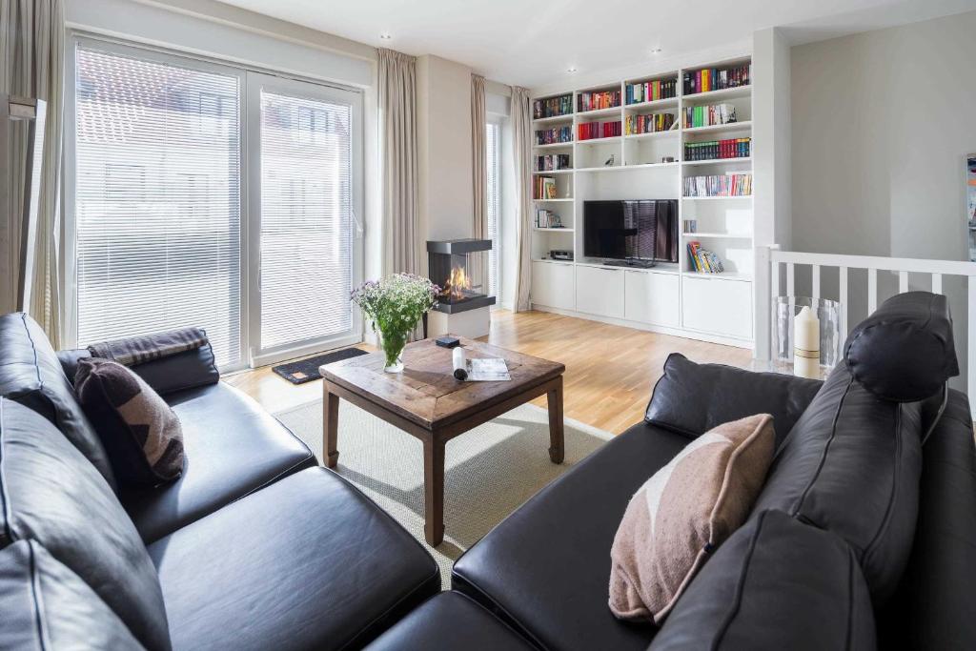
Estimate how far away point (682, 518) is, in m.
0.952
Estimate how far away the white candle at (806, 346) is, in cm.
183.5
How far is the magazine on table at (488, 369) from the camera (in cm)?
246.7
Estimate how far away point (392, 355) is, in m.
2.475
